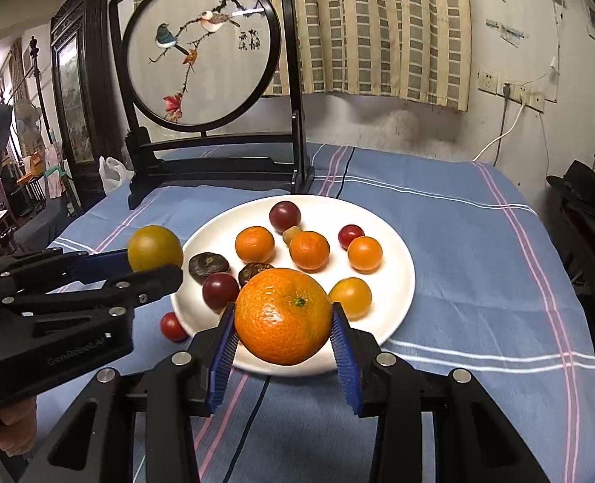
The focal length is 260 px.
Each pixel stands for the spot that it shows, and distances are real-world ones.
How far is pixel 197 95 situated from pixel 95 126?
126.2 cm

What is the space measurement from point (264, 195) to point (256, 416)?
353 millimetres

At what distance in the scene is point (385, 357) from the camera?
0.076 m

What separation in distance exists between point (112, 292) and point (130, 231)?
0.358 m

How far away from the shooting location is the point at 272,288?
105mm

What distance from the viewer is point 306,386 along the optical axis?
0.194m

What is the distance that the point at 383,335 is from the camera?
19.3 cm

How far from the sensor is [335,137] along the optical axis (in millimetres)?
1047

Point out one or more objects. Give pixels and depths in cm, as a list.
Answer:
- orange mandarin (284, 315): 9.8 cm
- tomato (173, 327): 22.1 cm

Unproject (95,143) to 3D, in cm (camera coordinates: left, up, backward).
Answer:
(117.1, 58.3, -111.6)

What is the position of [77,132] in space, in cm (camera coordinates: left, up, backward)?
(140.4, 70.9, -112.9)

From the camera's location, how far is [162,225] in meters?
0.393

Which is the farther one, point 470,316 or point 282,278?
point 470,316

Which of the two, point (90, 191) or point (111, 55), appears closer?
point (111, 55)

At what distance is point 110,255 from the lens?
14.3cm

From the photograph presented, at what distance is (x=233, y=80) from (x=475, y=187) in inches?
19.20

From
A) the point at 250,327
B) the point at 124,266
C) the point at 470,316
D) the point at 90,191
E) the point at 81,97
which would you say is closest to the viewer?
the point at 250,327

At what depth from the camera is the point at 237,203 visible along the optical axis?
1.430 ft
